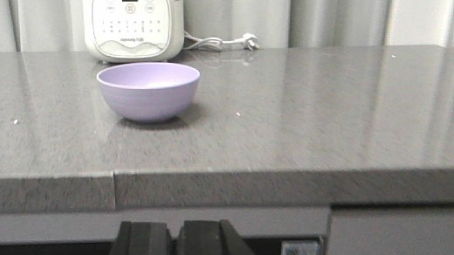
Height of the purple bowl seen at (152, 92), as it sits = 2.3 inches.
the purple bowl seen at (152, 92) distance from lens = 19.8 inches.
